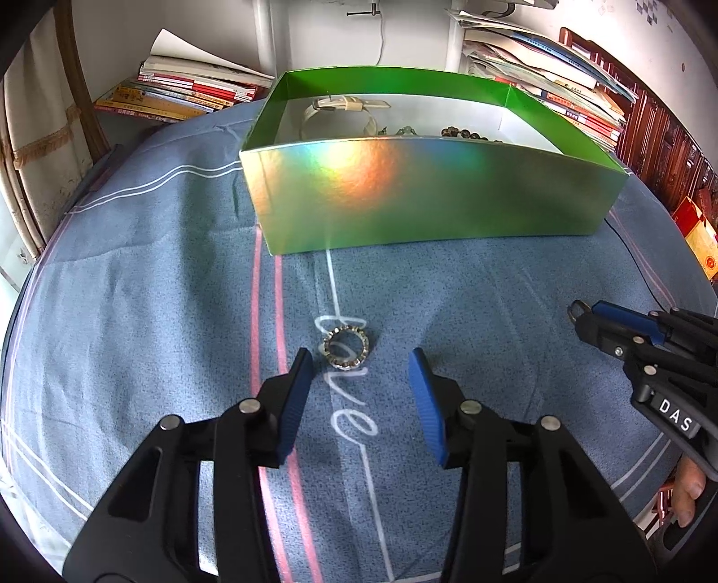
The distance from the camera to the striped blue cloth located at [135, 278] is 154 millimetres.
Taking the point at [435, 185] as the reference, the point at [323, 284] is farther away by 20 millimetres.
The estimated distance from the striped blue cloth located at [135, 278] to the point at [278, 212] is 129 millimetres.
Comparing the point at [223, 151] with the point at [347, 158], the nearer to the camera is the point at [347, 158].
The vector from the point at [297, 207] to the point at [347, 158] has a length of 36 millimetres.
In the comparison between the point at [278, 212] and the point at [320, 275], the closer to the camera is the point at [278, 212].
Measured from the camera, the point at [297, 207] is 133 millimetres away.
